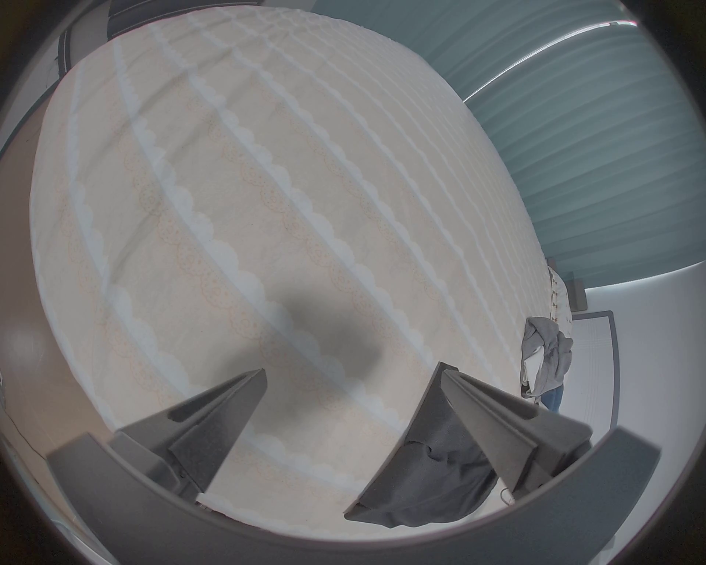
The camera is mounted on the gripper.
### The spot at pixel (431, 288) further away than the spot at pixel (453, 397)? (yes/no)
Yes.

### The spot at pixel (343, 211) further away than the spot at pixel (266, 414)? (yes/no)
Yes.

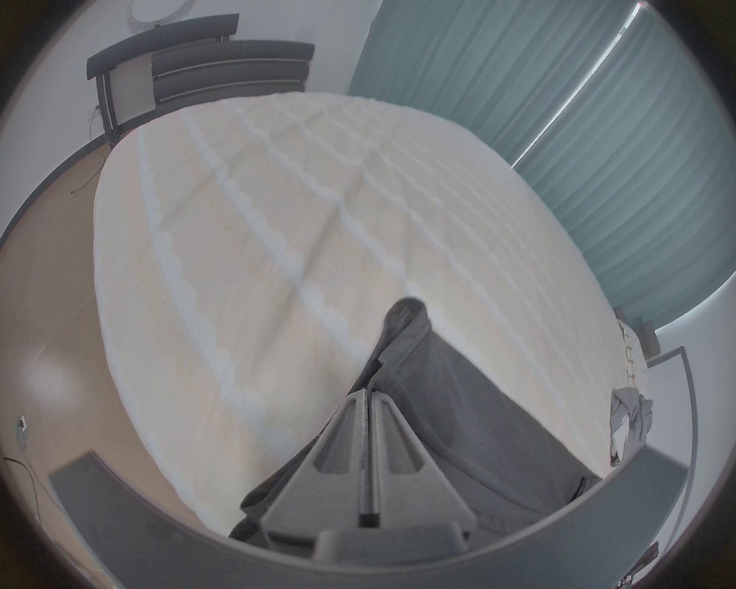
### The spot at pixel (447, 340) further away than the spot at pixel (266, 433)? (yes/no)
Yes.

### The spot at pixel (252, 209) further away than the spot at pixel (520, 245)? (yes/no)
No.

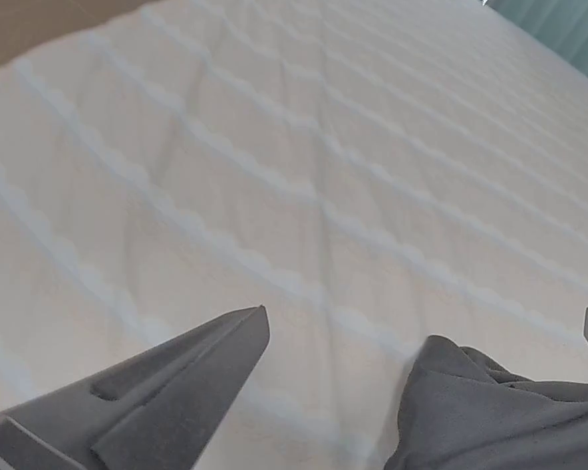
### The spot at pixel (565, 120) further away than the spot at pixel (424, 175)? (yes/no)
Yes.

### The spot at pixel (388, 398) further away than the spot at pixel (496, 219)? (yes/no)
No.

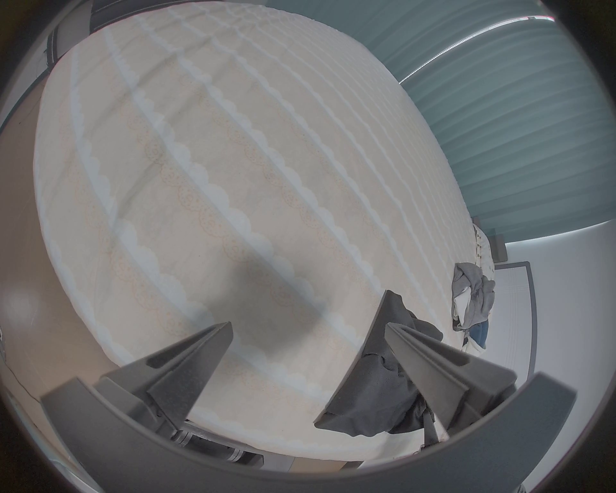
### The spot at pixel (292, 378) further away than the spot at pixel (327, 352)? (yes/no)
No.

### The spot at pixel (319, 239) further away than the spot at pixel (359, 185)? (yes/no)
No.

